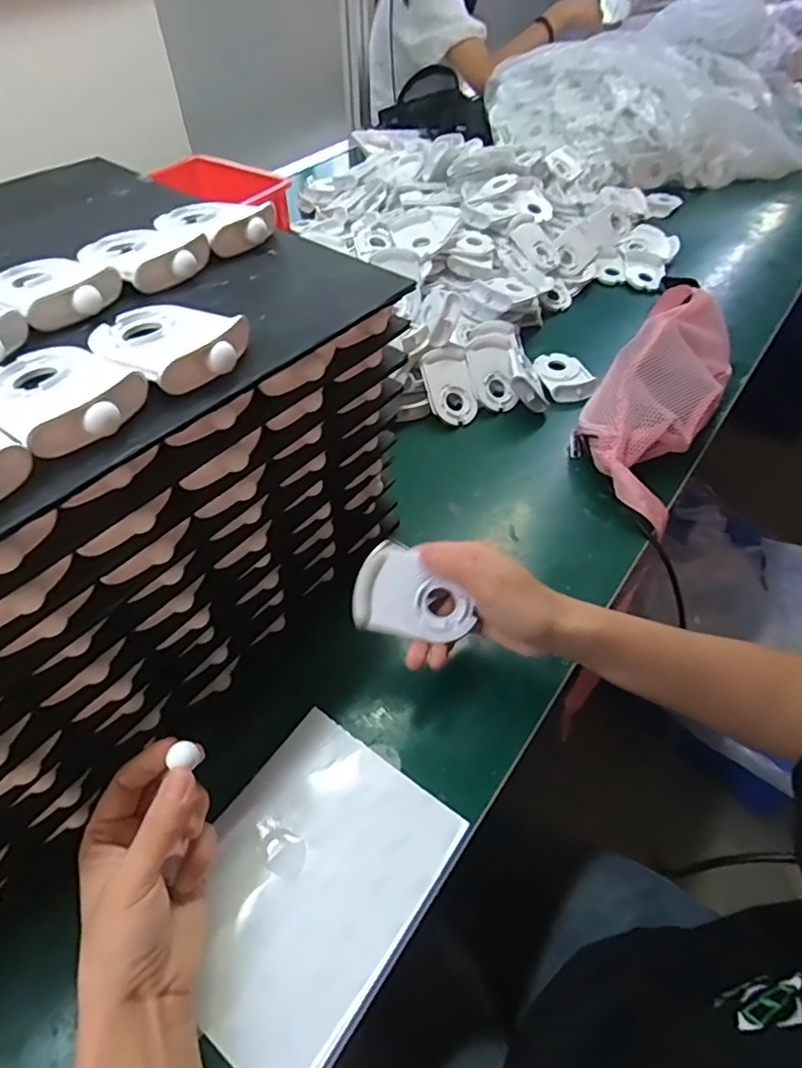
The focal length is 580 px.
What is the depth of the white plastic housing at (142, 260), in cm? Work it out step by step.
Edge pixels: (77, 259), (210, 251)
Real size ~ 8.4 cm
Apparent size = sqrt((210 - 77)**2 + (259 - 251)**2) = 133 px
Distance = focal length * real size / apparent size = 580 * 8.4 / 133 = 36.6 cm
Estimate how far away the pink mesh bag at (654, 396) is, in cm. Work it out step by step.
Edge pixels: (706, 290), (617, 498)
Real size ~ 24.6 cm
Apparent size = sqrt((706 - 617)**2 + (498 - 290)**2) = 226 px
Distance = focal length * real size / apparent size = 580 * 24.6 / 226 = 63.1 cm
